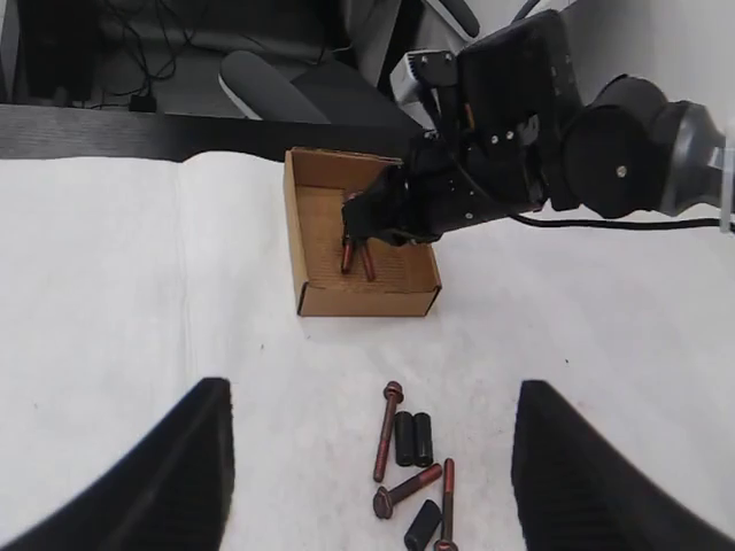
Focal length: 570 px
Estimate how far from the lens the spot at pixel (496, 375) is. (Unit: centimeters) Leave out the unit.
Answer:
48.8
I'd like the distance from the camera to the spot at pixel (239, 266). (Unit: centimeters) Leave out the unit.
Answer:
49.3
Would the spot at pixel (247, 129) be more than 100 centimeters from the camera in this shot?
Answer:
Nope.
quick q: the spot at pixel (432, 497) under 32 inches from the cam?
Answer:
Yep.
